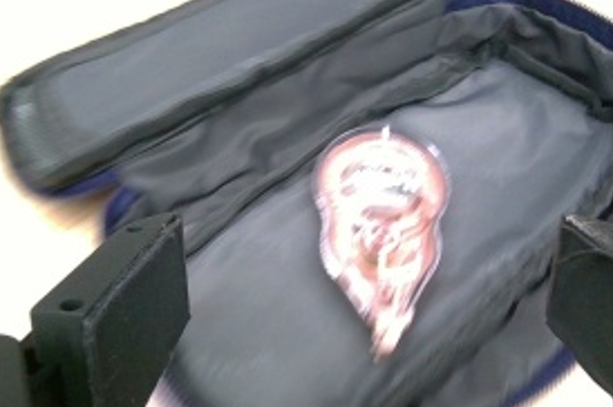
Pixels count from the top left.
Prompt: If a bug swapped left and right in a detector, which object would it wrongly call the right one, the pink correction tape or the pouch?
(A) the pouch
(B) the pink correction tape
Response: (A) the pouch

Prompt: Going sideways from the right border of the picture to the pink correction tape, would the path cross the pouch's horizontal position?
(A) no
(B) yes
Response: (A) no

